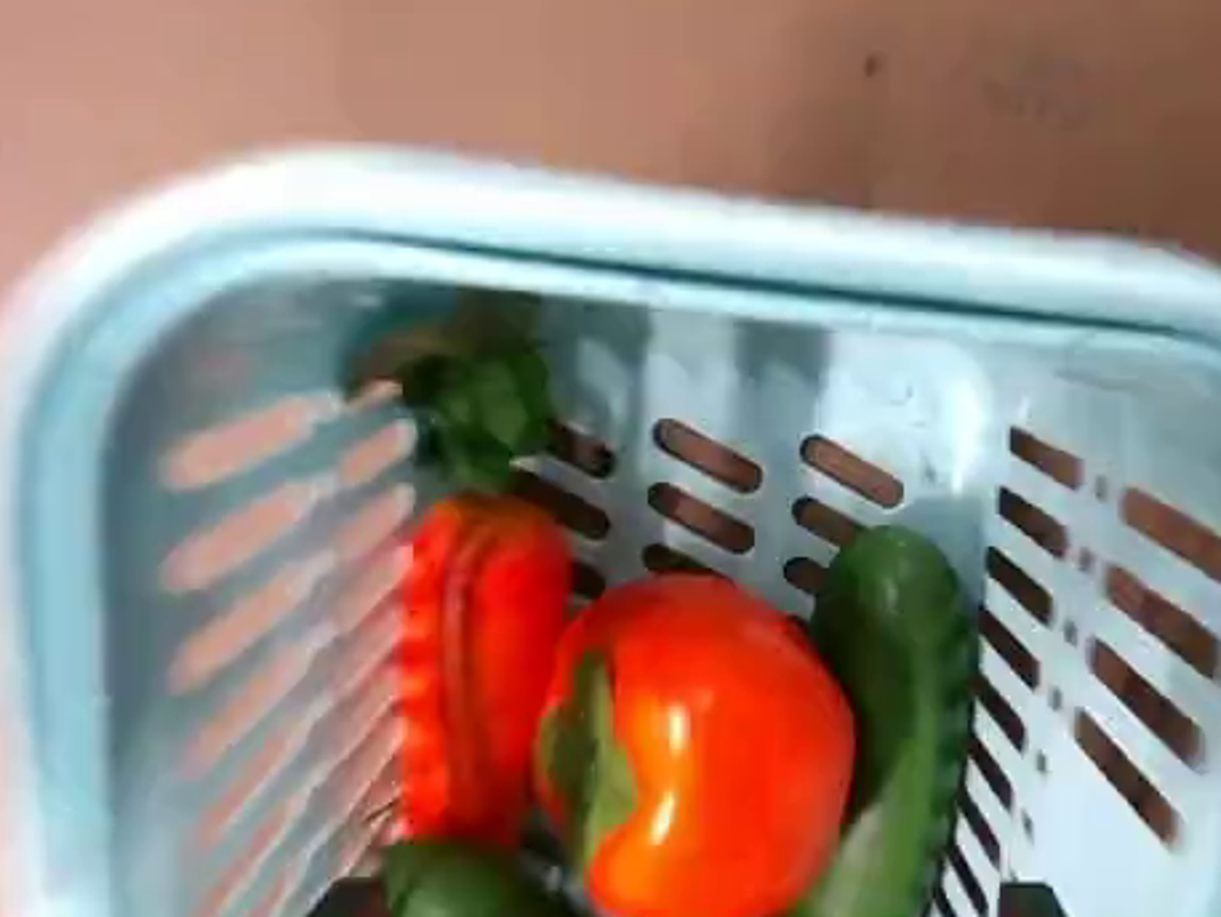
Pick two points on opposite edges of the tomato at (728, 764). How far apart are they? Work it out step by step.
True size: about 7.9 cm
Edges: (541, 729), (847, 787)
Apparent size = sqrt((847 - 541)^2 + (787 - 729)^2) = 311 px
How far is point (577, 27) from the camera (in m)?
0.26
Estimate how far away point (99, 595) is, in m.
0.14
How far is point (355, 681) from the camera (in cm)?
23.9
